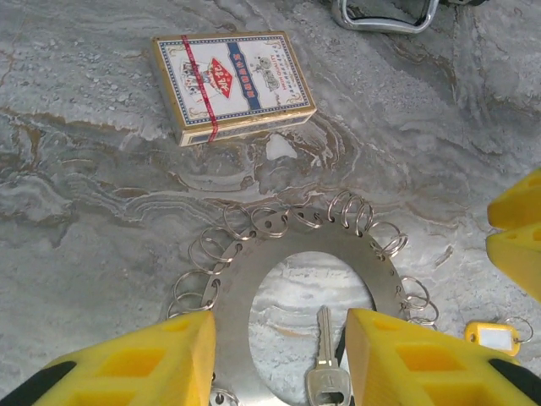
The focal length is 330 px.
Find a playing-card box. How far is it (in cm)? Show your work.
Position in the image: (230, 83)
Opposite edges: (223, 34), (243, 134)
Apparent span = sqrt((243 - 223)^2 + (134 - 34)^2) = 102 px
Real span ≈ 6.1 cm
Distance = focal length * real span / apparent span = 330 * 6.1 / 102 = 19.7 cm
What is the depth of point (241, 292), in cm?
18.4
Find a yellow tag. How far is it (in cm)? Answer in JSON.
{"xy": [494, 337], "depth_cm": 24.0}
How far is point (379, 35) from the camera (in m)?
0.28
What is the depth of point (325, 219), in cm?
21.5
